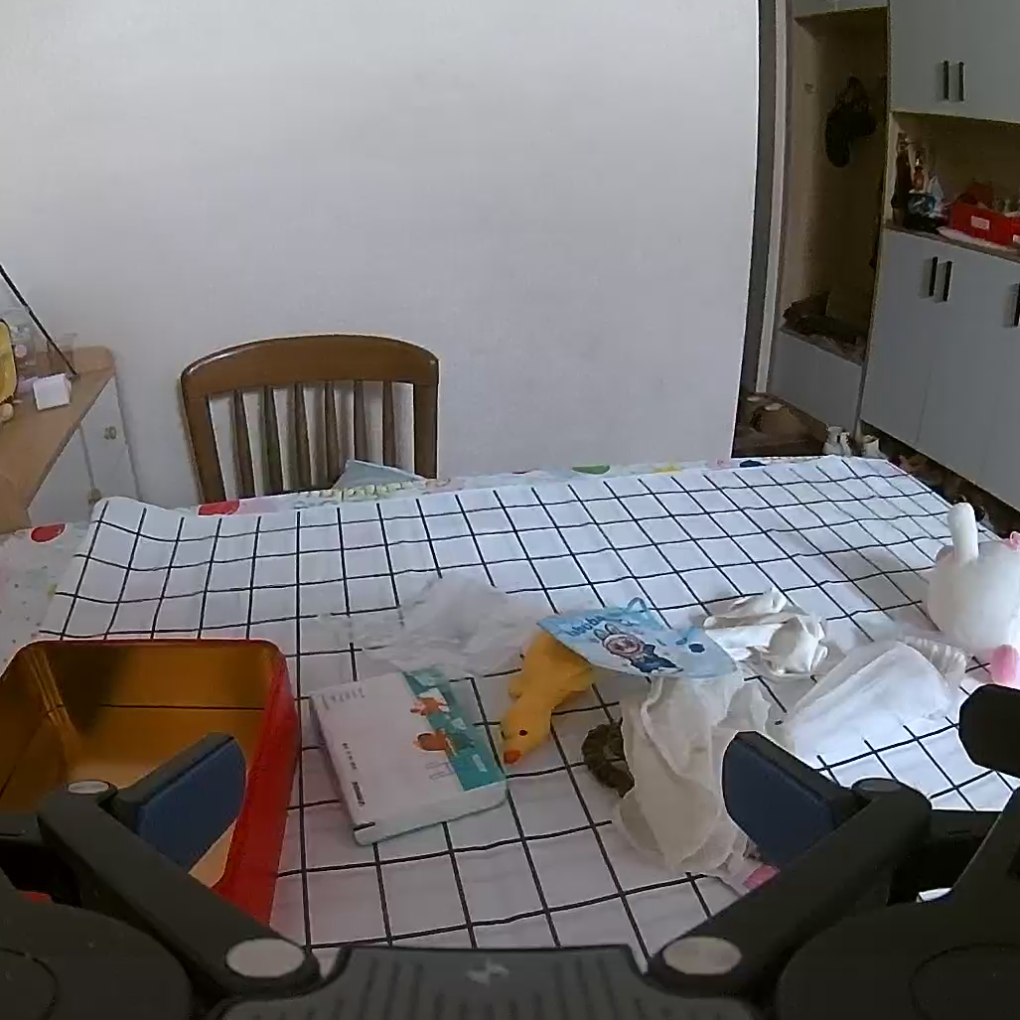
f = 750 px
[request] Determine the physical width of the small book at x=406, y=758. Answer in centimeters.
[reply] about 8.5 centimeters
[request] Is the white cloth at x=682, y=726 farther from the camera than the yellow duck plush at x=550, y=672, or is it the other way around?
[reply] the yellow duck plush
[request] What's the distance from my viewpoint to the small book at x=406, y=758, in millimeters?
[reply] about 393 millimeters
